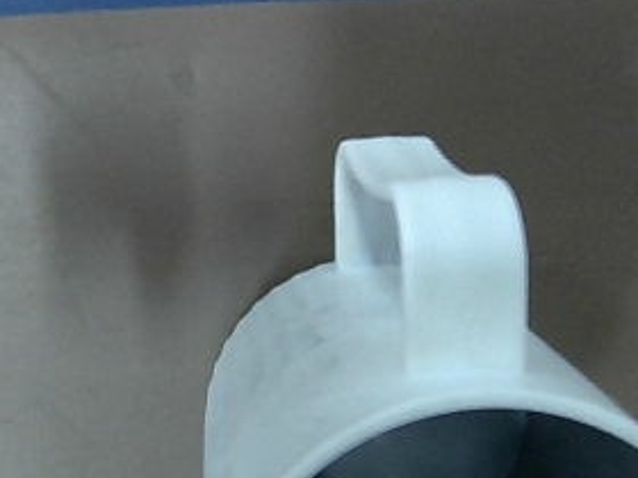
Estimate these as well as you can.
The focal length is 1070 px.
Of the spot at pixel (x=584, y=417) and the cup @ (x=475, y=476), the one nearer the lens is the spot at pixel (x=584, y=417).
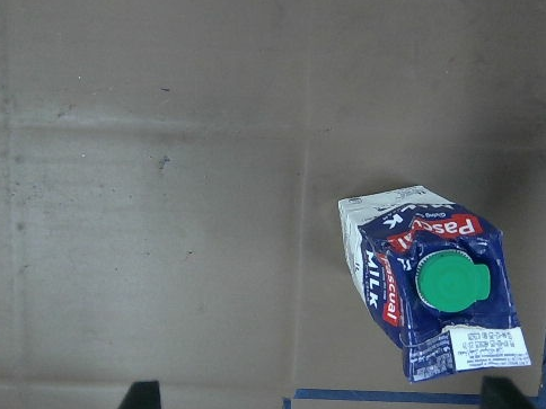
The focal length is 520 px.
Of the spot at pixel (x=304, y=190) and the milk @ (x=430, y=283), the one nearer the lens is the milk @ (x=430, y=283).
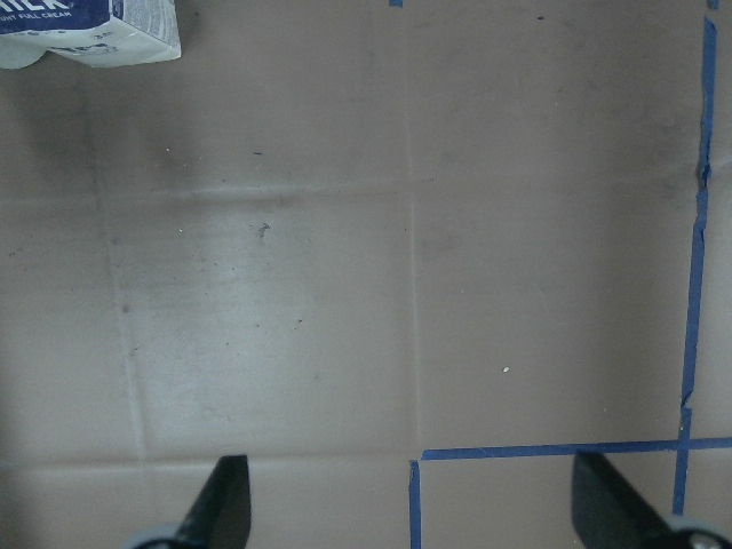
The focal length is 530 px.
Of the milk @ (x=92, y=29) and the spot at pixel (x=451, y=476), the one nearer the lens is the milk @ (x=92, y=29).
